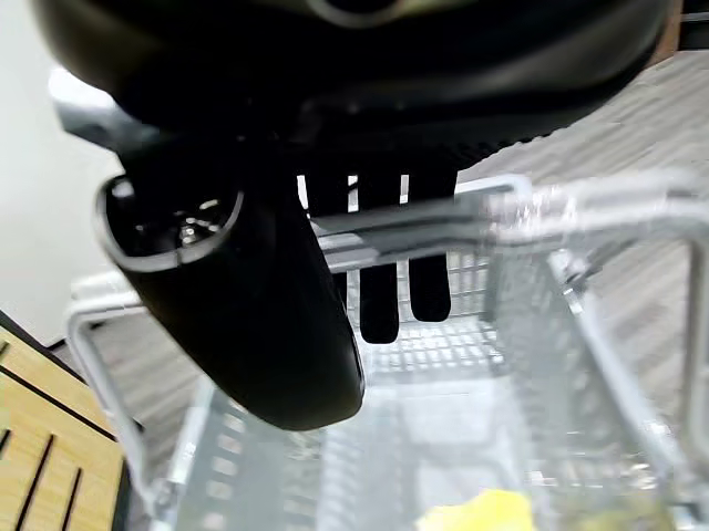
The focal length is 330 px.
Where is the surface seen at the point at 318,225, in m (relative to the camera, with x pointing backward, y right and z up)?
(-0.109, -0.011, 0.017)

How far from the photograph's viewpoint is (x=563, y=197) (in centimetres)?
12.2

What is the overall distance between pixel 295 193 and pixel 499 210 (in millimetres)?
71

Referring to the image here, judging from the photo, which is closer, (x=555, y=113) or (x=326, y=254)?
(x=555, y=113)

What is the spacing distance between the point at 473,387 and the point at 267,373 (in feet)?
1.351

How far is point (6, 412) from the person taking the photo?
2.336ft

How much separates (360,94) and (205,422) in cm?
28.4

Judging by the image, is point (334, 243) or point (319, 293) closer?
point (319, 293)

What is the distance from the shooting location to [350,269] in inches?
4.41

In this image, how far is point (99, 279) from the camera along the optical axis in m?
0.163

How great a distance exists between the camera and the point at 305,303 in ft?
0.232

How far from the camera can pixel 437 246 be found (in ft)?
0.351

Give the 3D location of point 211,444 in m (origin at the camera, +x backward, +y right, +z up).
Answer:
(-0.263, -0.112, -0.132)

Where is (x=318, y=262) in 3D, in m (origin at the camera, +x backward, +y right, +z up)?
(-0.073, -0.008, 0.003)

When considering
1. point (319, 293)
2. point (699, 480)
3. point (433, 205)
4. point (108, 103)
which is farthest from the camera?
point (699, 480)

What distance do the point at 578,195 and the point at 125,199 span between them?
13.9 cm

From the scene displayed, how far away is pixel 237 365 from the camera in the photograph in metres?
0.073

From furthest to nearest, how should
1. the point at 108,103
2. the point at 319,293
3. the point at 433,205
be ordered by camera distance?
the point at 433,205, the point at 319,293, the point at 108,103

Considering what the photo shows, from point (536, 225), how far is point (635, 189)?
0.150ft

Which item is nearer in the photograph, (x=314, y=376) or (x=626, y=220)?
(x=314, y=376)

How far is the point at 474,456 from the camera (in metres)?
0.381

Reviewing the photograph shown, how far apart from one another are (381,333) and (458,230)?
1.91 inches

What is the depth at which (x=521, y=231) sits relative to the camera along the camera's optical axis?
0.109m
